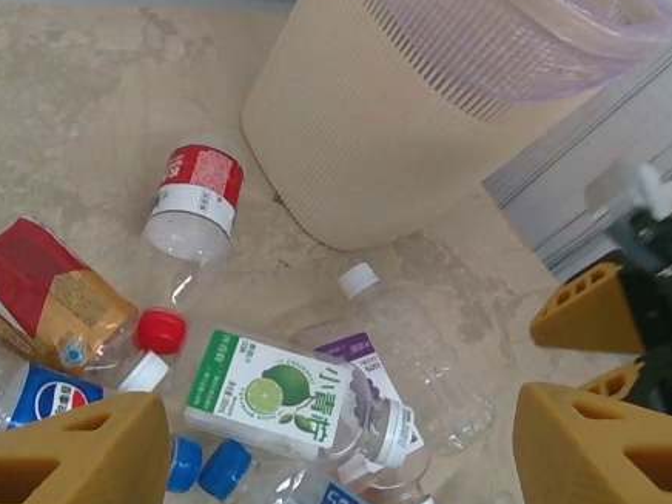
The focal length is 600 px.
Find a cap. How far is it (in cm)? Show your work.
Position in the image: (230, 463)
Edge pixels: (210, 459), (241, 480)
Size in pixels = sqrt((241 - 210)^2 + (480 - 459)^2) = 37 px
True size ≈ 2.2 cm
Distance from the camera = focal length * true size / size in pixels = 600 * 2.2 / 37 = 35.7 cm
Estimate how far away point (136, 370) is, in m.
0.358
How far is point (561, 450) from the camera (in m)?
0.076
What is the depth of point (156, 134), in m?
0.540
